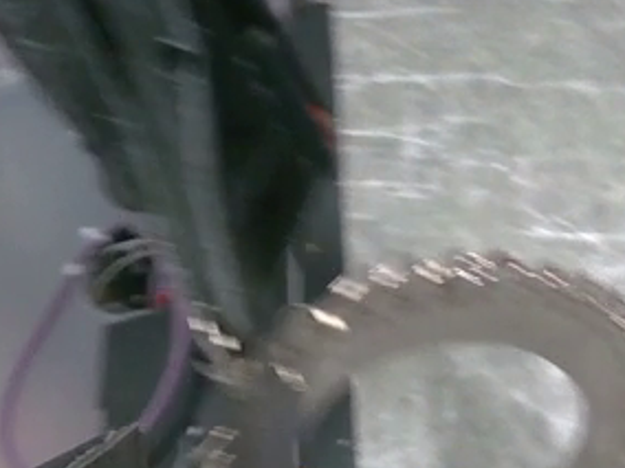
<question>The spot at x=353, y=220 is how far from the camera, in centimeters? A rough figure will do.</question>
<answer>59</answer>
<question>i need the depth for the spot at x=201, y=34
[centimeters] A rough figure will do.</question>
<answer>25</answer>
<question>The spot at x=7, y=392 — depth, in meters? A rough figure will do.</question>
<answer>0.58</answer>
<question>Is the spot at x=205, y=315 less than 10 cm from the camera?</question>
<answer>nope</answer>
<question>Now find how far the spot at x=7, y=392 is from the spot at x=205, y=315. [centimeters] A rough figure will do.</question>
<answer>40</answer>
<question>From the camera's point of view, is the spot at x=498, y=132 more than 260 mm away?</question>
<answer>yep</answer>
